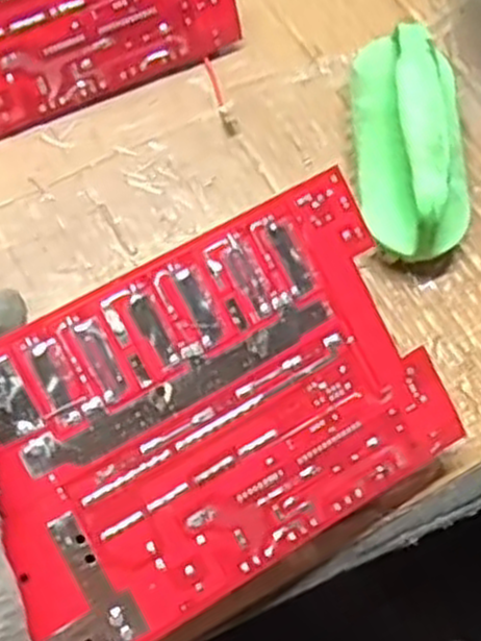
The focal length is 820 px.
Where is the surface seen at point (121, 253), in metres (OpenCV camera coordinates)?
(-0.060, -0.032, 0.408)

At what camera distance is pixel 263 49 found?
0.465m

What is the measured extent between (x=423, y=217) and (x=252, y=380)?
122 millimetres

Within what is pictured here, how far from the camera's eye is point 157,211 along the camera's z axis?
0.420 meters

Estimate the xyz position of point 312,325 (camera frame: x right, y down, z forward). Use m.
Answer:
(0.029, 0.003, 0.341)

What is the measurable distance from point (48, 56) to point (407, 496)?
10.93 inches

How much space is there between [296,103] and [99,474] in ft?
0.803

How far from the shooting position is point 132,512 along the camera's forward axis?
304 mm

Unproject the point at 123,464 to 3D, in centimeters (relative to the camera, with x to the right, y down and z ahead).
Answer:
(-4.5, 5.5, 30.5)

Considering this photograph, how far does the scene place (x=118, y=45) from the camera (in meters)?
0.433

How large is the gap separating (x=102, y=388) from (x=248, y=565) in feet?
0.300

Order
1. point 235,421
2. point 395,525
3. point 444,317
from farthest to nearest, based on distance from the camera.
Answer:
1. point 444,317
2. point 395,525
3. point 235,421

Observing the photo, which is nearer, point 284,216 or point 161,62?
point 284,216

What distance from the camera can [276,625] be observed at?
0.536 metres

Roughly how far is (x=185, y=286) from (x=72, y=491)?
9.1 centimetres

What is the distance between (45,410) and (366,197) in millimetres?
198

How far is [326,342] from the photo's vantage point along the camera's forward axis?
0.343 m

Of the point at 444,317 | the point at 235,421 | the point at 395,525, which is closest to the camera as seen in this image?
the point at 235,421

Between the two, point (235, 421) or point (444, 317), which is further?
point (444, 317)

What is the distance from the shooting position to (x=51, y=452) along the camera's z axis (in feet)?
0.969

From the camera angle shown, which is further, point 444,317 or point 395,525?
point 444,317

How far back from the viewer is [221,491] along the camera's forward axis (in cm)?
31.8

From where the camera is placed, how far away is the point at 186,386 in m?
0.318
